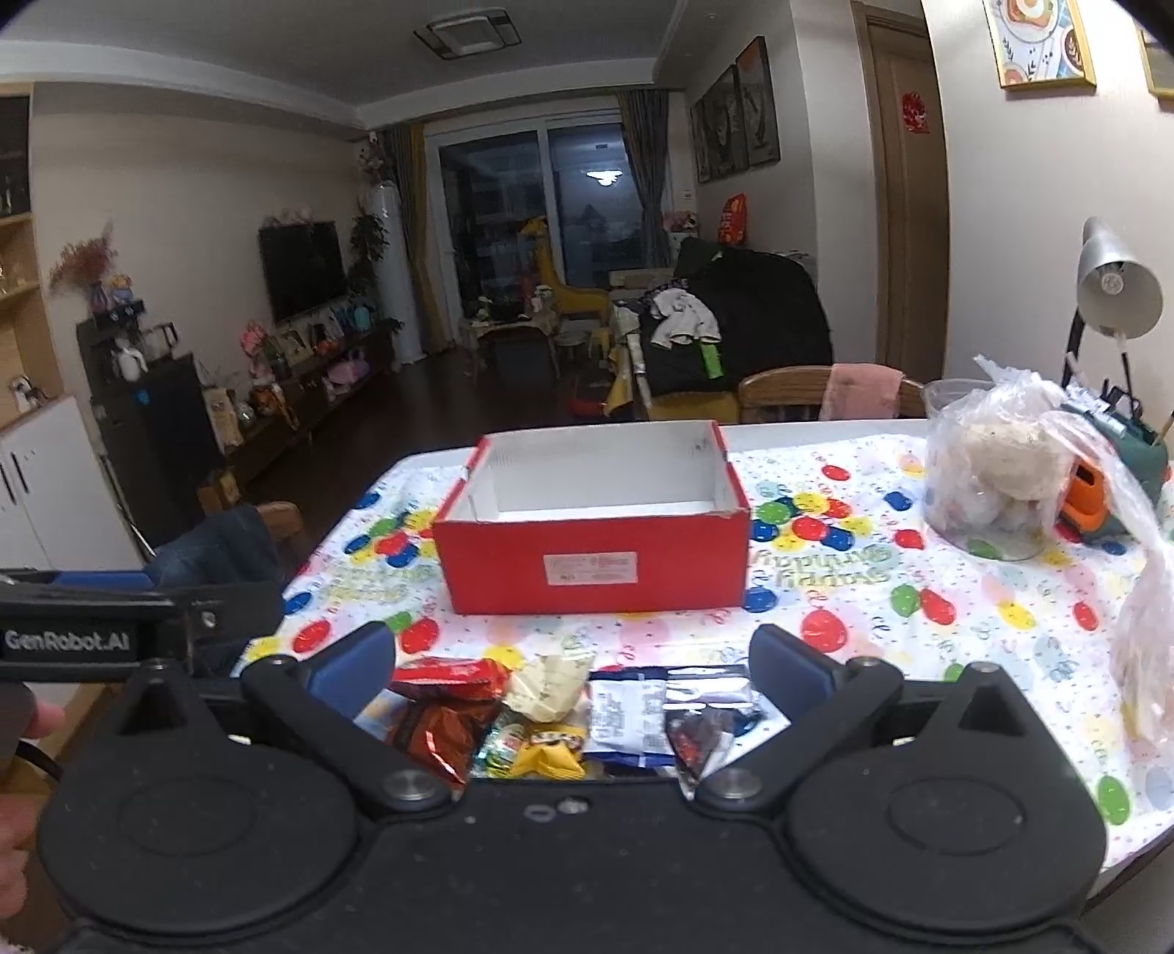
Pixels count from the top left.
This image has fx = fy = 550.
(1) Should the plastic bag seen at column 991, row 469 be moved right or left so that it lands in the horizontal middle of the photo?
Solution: Left
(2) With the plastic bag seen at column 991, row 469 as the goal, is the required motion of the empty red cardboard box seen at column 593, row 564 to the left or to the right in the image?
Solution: Right
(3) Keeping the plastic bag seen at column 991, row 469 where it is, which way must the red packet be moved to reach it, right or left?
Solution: Right
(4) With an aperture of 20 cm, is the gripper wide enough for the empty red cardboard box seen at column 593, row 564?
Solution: No
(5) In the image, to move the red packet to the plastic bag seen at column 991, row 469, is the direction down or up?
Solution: Up
